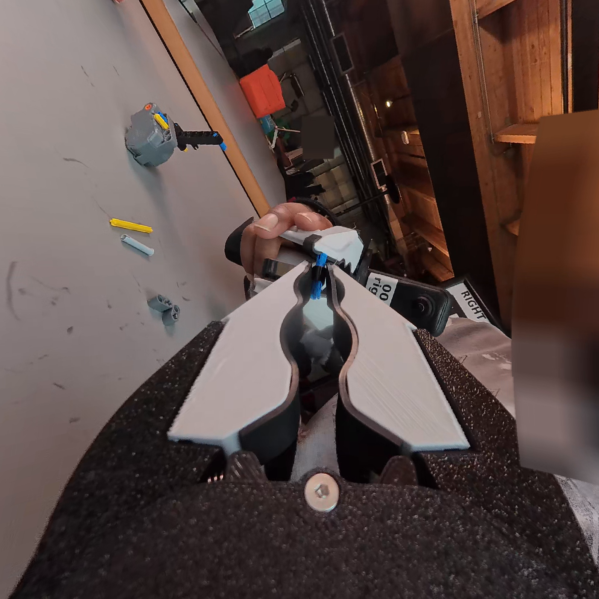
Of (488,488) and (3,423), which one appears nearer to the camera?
(488,488)

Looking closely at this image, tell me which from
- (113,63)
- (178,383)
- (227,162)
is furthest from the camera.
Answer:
(227,162)

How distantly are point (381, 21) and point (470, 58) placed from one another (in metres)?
1.713

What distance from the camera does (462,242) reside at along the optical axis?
440.3cm

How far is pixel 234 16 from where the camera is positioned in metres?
2.834

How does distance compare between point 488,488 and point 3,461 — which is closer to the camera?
point 488,488

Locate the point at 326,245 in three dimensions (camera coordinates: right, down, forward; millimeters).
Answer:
(15, -29, 159)

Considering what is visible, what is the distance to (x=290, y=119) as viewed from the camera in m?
4.951

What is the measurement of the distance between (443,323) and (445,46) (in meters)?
4.382

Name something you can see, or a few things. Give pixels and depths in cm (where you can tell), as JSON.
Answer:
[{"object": "yellow axle", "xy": [130, 225], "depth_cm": 22.3}, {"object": "grey connector", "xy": [164, 309], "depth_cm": 21.8}, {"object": "grey table", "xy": [35, 170], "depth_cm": 17.2}, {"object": "blue pin", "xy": [315, 284]}, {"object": "black beam", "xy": [200, 139], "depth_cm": 27.3}]

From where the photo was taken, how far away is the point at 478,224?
13.143 feet

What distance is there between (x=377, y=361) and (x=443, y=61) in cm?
457.4

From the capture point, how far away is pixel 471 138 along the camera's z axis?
351.2 centimetres

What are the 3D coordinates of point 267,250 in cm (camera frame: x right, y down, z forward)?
(-2.4, -3.9, 24.1)

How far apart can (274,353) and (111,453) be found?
0.041 meters

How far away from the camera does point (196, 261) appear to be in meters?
0.306

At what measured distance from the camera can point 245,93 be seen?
8.140ft

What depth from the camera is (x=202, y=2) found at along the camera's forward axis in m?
3.434
